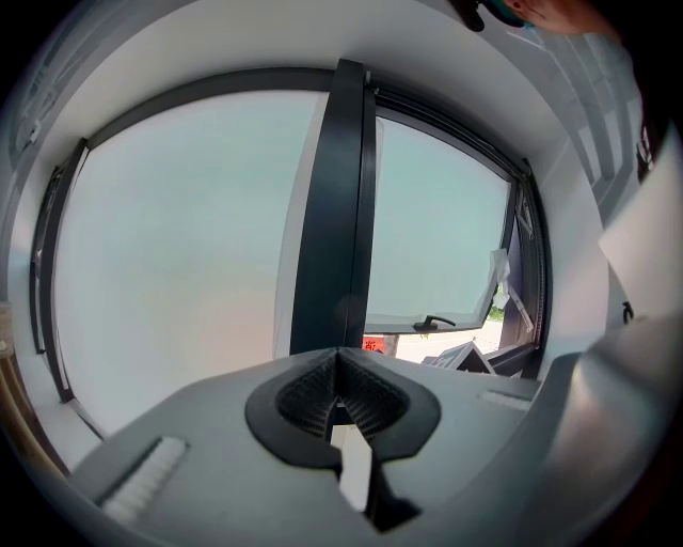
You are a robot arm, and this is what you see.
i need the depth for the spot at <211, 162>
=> 342 mm
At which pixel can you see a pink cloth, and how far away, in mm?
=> I don't see the pink cloth anywhere in the frame.
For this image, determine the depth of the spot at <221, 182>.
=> 352 mm
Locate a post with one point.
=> <336, 203>
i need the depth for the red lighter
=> I don't see a red lighter.
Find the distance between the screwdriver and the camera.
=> I can't answer that: there isn't a screwdriver in the photo.
